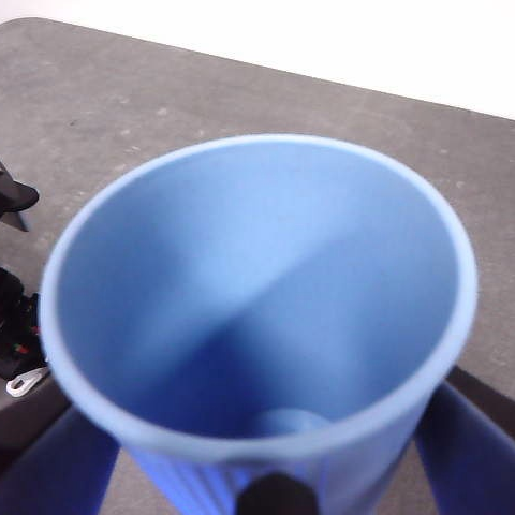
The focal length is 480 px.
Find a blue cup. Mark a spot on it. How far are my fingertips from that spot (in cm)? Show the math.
Where the fingertips would meet: at (268, 349), depth ~ 13.4 cm
Blue cup: at (259, 299), depth ~ 14.0 cm
Ahead = object depth - fingertip depth = 14.0 - 13.4 = 0.6 cm
Right of the fingertips ~ -0.3 cm
Down from the fingertips ~ -1.3 cm
Straight-line distance = sqrt(ahead**2 + right**2 + down**2) = sqrt(0.6**2 + (-0.3)**2 + (-1.3)**2) = 1.5 cm
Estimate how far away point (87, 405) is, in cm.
6.8
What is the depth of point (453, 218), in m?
0.087
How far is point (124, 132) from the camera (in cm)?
65.2
